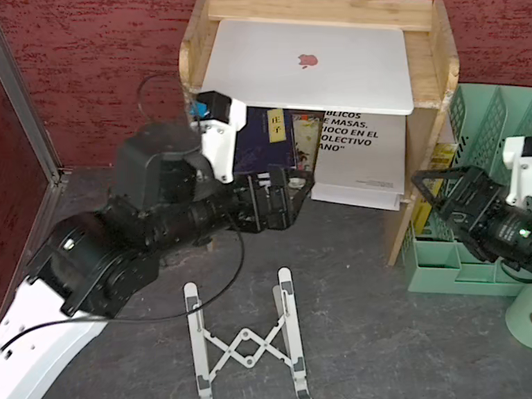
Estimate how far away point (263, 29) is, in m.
0.831
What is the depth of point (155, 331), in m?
0.962
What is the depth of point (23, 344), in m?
0.392
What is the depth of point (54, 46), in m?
1.010
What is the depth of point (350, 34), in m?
0.825
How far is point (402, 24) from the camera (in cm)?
82.8
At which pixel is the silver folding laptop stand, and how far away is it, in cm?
(247, 347), 88.0 cm
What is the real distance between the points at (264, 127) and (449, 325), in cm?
52.5
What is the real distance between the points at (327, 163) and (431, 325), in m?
0.381
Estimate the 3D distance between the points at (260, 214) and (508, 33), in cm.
76.7
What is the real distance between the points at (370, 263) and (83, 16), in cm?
75.5
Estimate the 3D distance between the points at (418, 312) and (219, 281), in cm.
40.3
